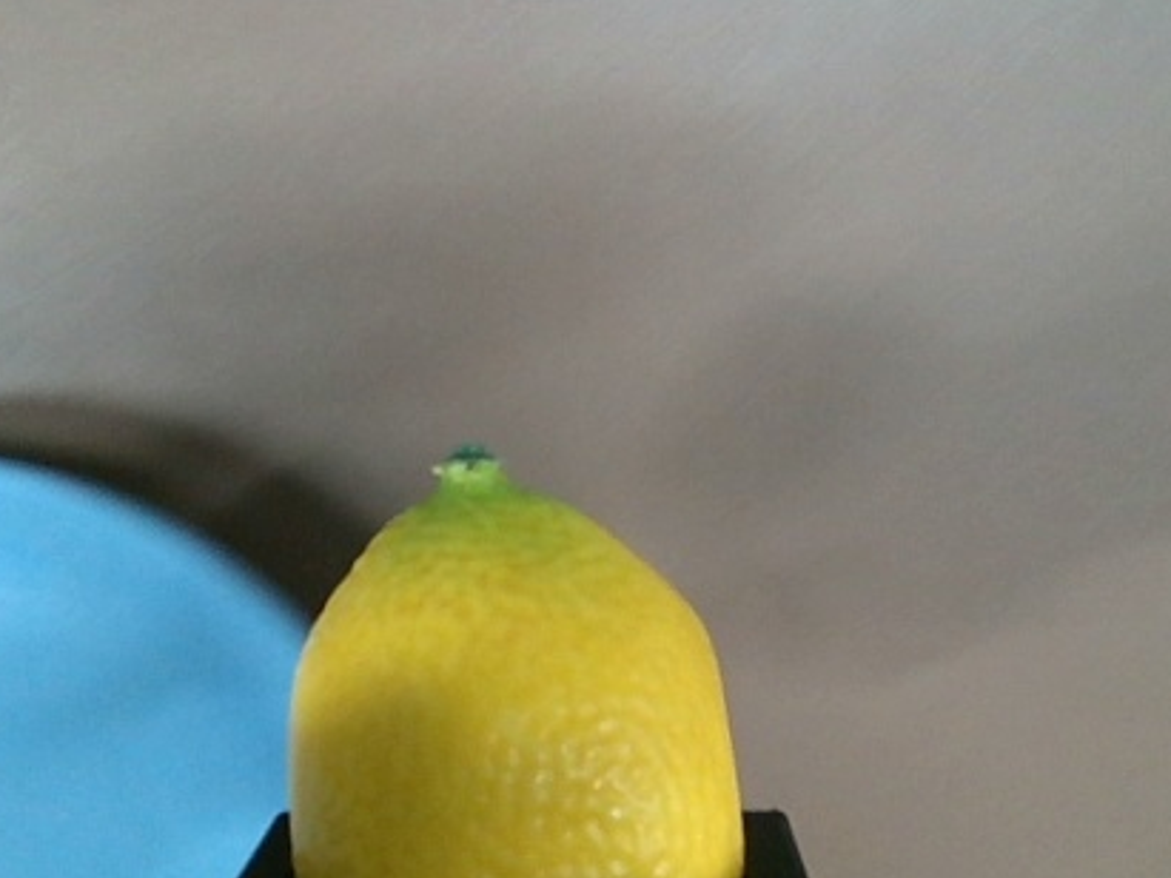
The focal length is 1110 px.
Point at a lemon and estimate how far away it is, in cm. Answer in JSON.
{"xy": [519, 830], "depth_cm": 12.6}
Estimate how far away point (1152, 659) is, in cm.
25.9
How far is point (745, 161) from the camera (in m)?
0.22
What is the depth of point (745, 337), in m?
0.23
